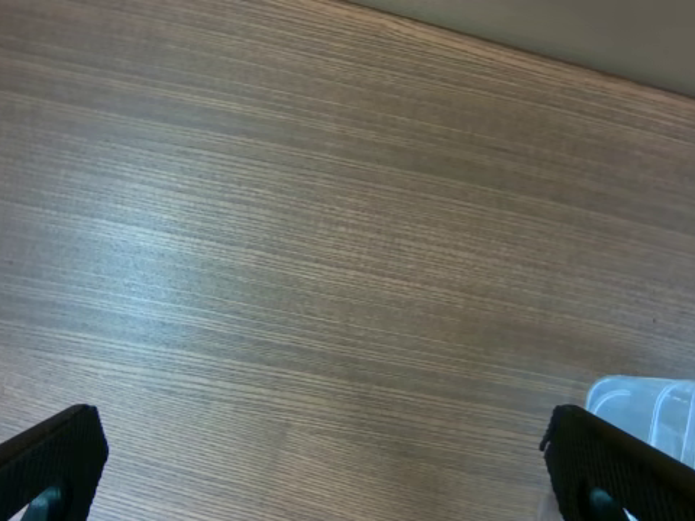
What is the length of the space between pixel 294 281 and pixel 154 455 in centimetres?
13.5

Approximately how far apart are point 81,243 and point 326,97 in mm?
186

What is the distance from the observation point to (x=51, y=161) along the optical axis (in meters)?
0.30

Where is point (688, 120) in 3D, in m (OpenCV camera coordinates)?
(0.237, -0.097, 0.333)

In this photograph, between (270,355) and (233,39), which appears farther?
(233,39)

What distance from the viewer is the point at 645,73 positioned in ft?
1.07

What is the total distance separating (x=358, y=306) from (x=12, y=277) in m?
0.22

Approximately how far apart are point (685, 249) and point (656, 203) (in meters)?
0.04

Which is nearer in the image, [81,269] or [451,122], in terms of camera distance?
[81,269]

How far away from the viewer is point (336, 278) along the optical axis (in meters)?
0.30

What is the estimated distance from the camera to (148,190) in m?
0.30

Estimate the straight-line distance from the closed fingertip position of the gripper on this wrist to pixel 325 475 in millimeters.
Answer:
211

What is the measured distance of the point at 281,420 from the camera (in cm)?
28.6

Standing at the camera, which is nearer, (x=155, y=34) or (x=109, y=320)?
(x=109, y=320)

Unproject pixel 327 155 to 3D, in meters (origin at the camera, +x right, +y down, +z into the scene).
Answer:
(-0.013, -0.069, 0.312)

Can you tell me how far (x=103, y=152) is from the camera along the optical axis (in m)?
0.30

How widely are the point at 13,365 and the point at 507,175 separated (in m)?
0.34

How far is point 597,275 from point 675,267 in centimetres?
5.4

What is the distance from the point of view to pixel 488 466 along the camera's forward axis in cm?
29.1

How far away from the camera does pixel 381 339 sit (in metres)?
0.30

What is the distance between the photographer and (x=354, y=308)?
0.980 ft

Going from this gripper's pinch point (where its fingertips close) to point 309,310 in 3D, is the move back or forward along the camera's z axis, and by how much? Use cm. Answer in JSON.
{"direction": "forward", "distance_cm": 20.1}

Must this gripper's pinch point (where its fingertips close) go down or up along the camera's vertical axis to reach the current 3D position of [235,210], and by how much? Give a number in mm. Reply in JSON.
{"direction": "up", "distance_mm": 66}

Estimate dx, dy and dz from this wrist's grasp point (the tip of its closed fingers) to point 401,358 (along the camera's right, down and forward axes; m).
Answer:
(0.038, 0.027, 0.201)

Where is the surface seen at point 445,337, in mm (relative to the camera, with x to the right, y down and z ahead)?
(62, 49, 300)
